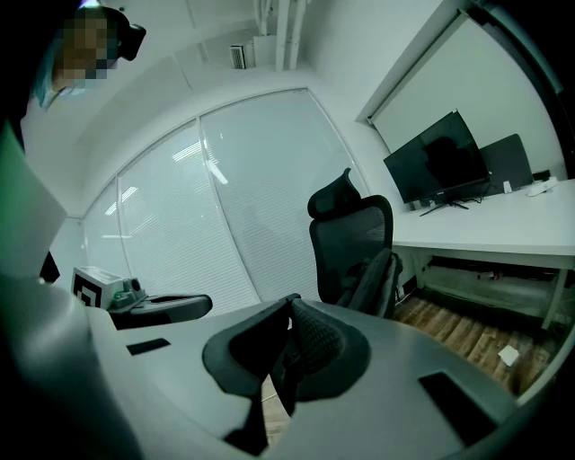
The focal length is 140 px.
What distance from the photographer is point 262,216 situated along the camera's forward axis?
1.01 metres

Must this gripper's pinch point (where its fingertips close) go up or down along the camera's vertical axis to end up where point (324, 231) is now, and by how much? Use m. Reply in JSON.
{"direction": "up", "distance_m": 0.050}

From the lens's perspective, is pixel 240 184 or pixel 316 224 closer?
pixel 316 224

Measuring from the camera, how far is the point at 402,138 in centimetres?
88.5

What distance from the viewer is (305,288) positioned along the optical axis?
3.320ft

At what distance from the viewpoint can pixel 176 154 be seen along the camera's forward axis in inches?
38.12

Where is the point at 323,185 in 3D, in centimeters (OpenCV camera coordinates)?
(29.0, -37.6, 107.5)

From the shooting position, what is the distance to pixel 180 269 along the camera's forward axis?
91.9cm

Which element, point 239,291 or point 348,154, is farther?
point 348,154

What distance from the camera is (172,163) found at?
0.96m

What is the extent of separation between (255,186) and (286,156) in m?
0.37

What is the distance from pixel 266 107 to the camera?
107.5cm

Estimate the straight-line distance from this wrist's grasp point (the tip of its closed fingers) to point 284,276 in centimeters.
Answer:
94.4

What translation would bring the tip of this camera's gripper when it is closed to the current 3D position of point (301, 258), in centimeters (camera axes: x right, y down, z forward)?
(10.3, 15.8, 91.7)

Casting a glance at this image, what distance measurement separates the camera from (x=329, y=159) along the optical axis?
3.593ft

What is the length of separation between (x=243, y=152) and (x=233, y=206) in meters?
0.48

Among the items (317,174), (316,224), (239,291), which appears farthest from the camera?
(317,174)

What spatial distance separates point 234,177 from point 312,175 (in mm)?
631

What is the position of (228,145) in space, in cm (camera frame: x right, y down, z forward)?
(-52.8, -74.4, 102.1)

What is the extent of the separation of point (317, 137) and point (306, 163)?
318mm

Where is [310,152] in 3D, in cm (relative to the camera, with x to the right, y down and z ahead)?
(18.7, -68.7, 108.3)

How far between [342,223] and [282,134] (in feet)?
3.28

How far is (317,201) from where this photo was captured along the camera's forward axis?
741mm

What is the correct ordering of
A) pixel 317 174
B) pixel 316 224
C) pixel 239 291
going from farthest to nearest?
pixel 317 174 > pixel 239 291 > pixel 316 224

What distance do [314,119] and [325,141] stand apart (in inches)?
11.61

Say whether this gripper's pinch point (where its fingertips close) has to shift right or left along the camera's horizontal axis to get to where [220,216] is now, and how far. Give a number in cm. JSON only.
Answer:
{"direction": "left", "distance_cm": 52.1}
